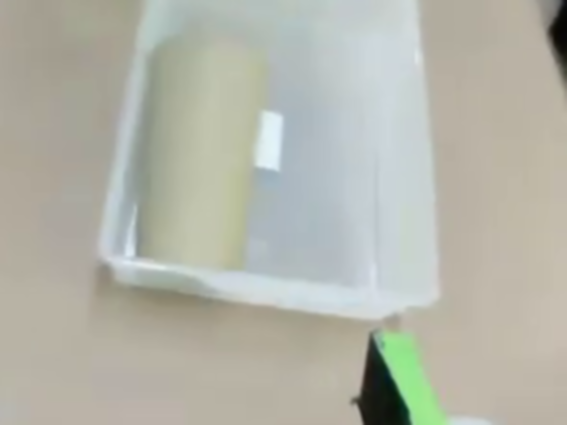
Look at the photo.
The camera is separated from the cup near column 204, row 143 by 44 centimeters.
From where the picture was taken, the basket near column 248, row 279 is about 40 centimeters away.
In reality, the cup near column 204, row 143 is 7 centimeters wide.
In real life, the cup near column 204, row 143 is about 15 centimeters long.
